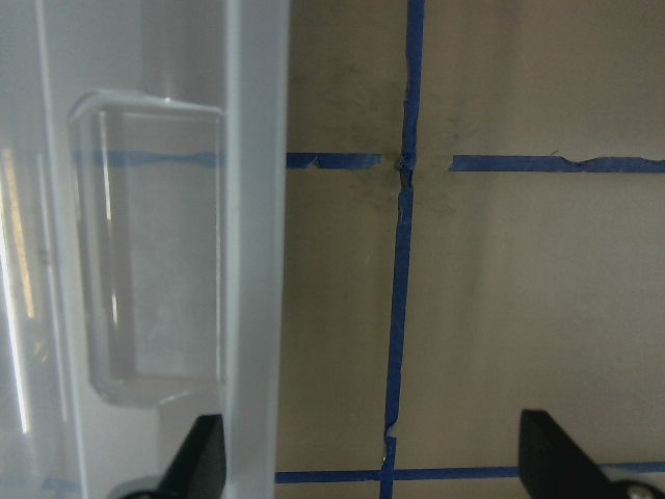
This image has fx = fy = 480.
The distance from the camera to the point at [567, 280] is 336 millimeters.
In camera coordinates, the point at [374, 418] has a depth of 357 millimeters.
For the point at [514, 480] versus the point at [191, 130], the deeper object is the point at [514, 480].
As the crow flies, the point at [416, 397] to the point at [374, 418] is 35 millimeters.
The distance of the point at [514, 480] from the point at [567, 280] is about 170 millimeters.
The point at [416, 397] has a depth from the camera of 355 millimeters.
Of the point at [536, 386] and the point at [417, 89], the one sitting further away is the point at [536, 386].
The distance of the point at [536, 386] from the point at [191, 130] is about 302 millimeters.
